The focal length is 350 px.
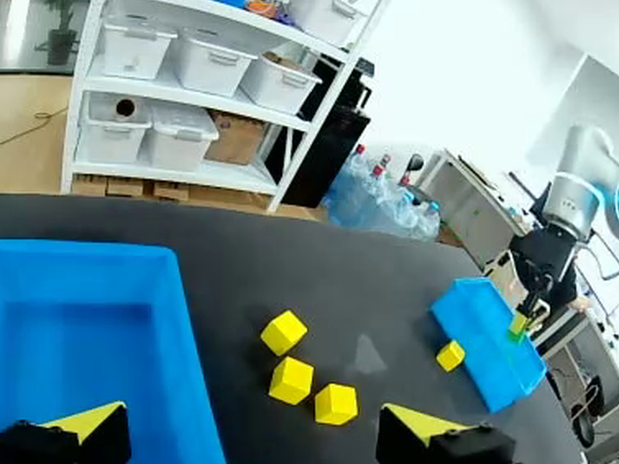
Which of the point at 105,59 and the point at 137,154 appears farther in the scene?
the point at 137,154

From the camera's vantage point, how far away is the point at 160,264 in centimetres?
27.3

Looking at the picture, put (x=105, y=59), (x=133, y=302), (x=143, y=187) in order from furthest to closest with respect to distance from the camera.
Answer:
1. (x=143, y=187)
2. (x=105, y=59)
3. (x=133, y=302)

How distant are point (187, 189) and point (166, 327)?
5.123 feet

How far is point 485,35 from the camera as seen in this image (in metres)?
2.13

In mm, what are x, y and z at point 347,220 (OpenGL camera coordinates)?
(228, 71, -2079)

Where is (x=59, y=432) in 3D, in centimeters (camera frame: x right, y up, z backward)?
(-6.0, -4.8, -5.8)

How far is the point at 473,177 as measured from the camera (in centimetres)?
239.9

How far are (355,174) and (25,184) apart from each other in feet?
5.74

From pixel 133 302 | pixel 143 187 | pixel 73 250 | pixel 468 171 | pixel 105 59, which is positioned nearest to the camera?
pixel 73 250

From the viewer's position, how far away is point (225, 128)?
5.366ft

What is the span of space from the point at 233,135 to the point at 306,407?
156.9 cm

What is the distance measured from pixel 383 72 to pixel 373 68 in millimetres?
279

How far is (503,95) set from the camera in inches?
101.41

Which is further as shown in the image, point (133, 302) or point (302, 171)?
point (302, 171)

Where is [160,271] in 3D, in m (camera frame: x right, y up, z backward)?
(-0.128, -0.032, -0.277)

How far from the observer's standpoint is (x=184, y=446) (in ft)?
0.66

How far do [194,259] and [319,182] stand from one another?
5.693 feet

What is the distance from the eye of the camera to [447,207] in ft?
9.98

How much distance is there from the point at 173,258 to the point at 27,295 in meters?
0.14

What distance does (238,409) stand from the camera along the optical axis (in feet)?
0.89

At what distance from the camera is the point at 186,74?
4.113ft

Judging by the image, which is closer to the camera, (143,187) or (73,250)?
(73,250)
